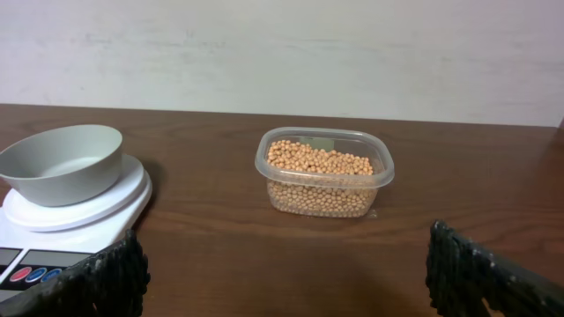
[request] After mirroring the image top-to-bottom, is the bowl at (62, 164) on the left or right side? Format: JSON
[reply] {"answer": "left"}
[request] If this photo were mirrored left to right, would the bowl at (62, 164) end up on the left half? Format: JSON
[reply] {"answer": "no"}
